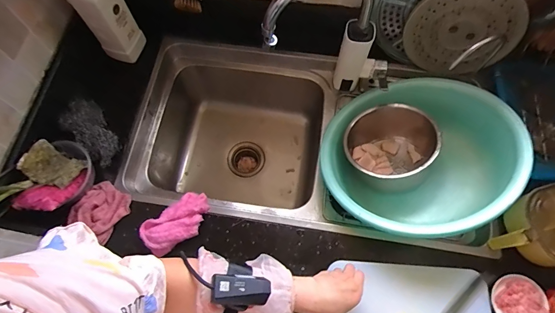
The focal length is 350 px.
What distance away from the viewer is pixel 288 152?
1.033 metres

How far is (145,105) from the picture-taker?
2.697ft

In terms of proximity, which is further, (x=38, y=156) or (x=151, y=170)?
(x=151, y=170)

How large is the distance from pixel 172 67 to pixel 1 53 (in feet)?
1.181

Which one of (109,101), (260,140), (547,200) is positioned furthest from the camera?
(260,140)

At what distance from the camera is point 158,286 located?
398 mm

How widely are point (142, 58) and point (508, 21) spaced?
32.08 inches

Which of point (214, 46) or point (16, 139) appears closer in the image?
point (16, 139)

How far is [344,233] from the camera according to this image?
28.27 inches

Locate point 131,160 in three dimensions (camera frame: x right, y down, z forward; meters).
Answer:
(-0.330, 0.010, 0.773)

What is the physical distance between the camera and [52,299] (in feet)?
0.878

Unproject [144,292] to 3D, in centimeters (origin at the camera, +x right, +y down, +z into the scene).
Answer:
(-14.5, 14.9, 37.7)

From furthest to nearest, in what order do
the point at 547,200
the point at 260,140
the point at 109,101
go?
the point at 260,140, the point at 109,101, the point at 547,200

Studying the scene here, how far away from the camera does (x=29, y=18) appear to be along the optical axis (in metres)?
0.656

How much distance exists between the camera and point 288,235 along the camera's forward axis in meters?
0.709

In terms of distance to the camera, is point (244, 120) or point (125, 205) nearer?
point (125, 205)

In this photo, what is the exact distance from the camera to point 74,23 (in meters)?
0.745

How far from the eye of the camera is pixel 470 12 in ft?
2.294

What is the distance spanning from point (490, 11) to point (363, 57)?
0.252 m

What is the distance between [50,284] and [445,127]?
0.768 meters

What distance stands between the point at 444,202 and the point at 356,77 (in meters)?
0.333

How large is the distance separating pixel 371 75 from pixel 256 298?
0.560 metres

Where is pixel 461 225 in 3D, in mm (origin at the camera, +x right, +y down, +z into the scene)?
(311, 116, 595)
